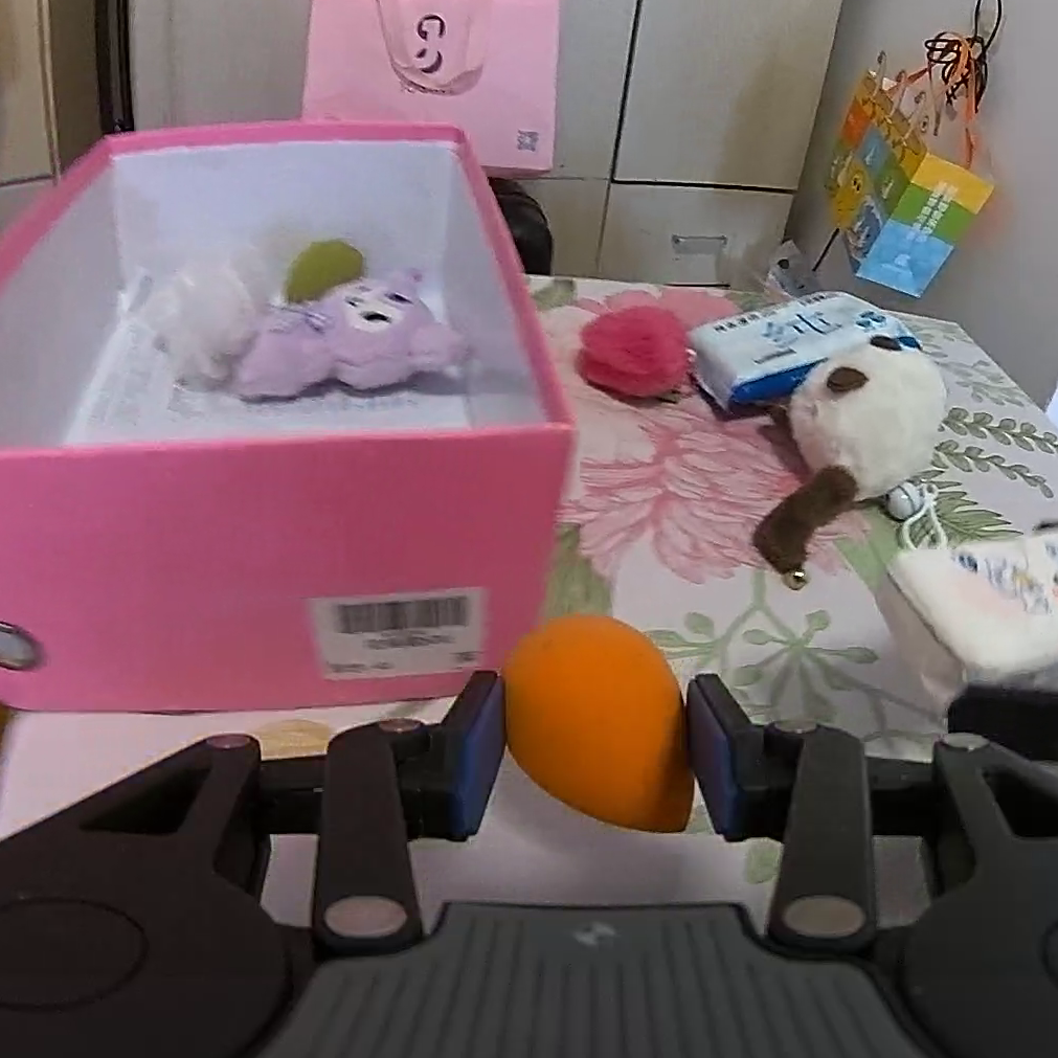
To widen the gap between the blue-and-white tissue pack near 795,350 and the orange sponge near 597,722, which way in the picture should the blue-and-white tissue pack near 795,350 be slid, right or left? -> Right.
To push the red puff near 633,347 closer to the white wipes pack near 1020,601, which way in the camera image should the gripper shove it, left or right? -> Right.
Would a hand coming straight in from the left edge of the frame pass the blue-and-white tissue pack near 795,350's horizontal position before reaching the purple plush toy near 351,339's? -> No.
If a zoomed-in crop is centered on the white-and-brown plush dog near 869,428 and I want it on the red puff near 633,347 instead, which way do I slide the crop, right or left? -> Left.
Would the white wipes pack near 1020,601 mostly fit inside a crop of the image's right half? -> Yes.
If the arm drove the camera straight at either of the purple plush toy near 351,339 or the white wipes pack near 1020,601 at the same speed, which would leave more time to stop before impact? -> The purple plush toy.
